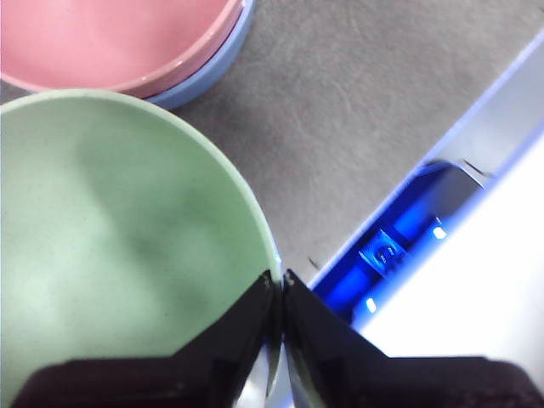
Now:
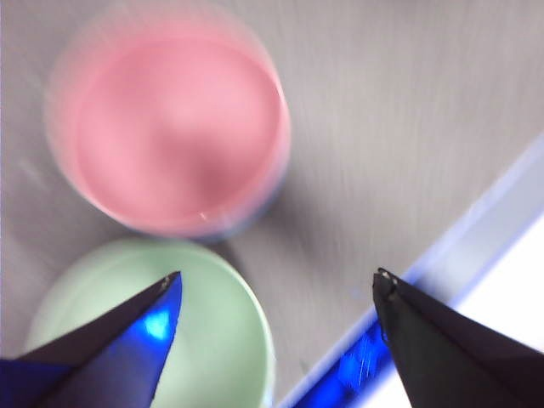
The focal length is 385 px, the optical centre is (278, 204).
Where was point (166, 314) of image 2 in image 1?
on the gripper
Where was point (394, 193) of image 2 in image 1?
[417, 38]
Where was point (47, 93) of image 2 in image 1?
out of view
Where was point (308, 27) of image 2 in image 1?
out of view
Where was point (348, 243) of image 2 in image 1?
[359, 112]
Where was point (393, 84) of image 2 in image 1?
out of view
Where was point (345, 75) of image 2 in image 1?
out of view
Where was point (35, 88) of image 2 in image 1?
out of view
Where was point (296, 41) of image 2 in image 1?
out of view
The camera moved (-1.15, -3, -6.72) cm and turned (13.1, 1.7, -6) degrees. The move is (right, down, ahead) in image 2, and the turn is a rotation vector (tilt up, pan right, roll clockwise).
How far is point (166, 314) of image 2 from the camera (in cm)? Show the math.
Same point in image 1: it moves with the camera, so can't triangulate
Estimated depth ≈ 11.4 cm
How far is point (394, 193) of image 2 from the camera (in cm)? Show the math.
Same point in image 1: (417, 38)
Lens distortion: small
Corrected for the turn = (417, 38) rotated by (-13.1, -1.7, 6) degrees = (407, 149)
Parallax in y = 149 - 193 = -44 px
Pixels from centre = 149 - 204 = -55 px
Depth = (focal length × move down - pixels from centre × move ahead) / parallax = (385 × (-3) - (-55) × (-6.72)) / (-44) = (-1155 - 369.6) / (-44) = -1524.6 / (-44) = 34.6 cm
